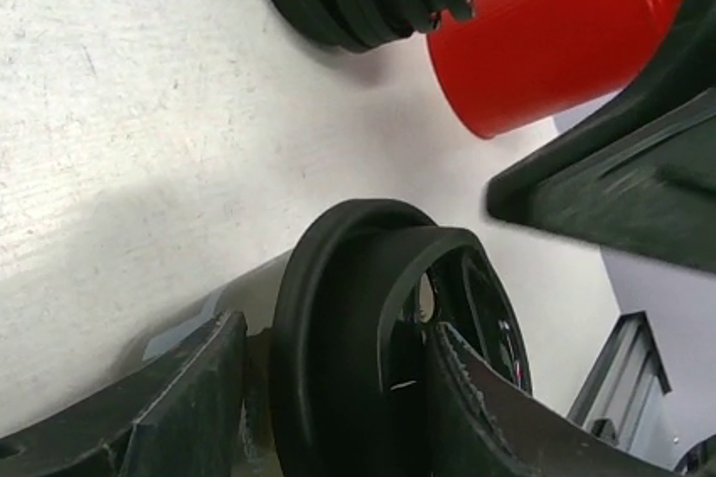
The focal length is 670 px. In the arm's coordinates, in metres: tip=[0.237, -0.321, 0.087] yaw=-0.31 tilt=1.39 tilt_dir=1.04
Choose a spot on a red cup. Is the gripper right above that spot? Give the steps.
Red cup: pixel (558, 12)
Going straight down, the gripper lands at: (331, 333)
Error right in the picture ~ 0.208 m
Error up in the picture ~ 0.252 m
Picture right, in the arm's axes = (cos(yaw), sin(yaw)) = (cos(-0.31), sin(-0.31)) = (0.952, -0.305)
Picture up, in the arm's axes = (-sin(yaw), cos(yaw)) = (0.305, 0.952)
Move = error right * picture right + error up * picture up = 0.208 * (0.952, -0.305) + 0.252 * (0.305, 0.952) = (0.275, 0.176) m
New position = tip + move = (0.237, -0.321) + (0.275, 0.176) = (0.512, -0.145) m
Length of the move = sqrt(0.275**2 + 0.176**2) = 0.326 m
Lined up (within 0.02 m)? 0.326 >= 0.02, so no
